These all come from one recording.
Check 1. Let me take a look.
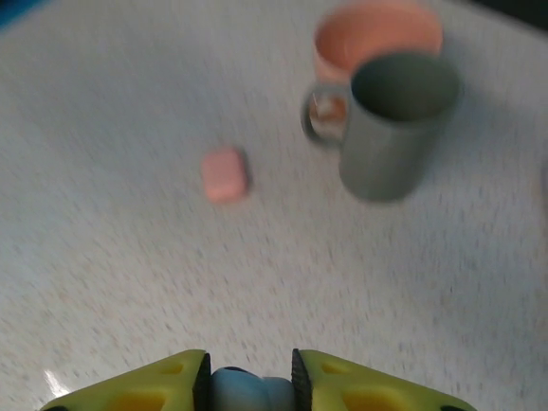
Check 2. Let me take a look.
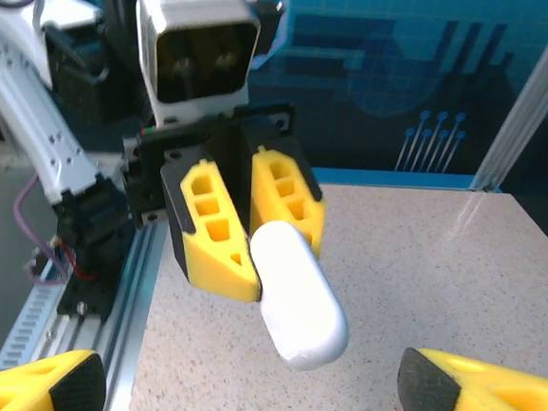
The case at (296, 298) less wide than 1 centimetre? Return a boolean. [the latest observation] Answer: False
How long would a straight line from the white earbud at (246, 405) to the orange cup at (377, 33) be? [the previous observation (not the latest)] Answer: ~41 centimetres.
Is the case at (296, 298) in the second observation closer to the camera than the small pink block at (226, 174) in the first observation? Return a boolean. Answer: True
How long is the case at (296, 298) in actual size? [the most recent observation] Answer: ~6 centimetres.
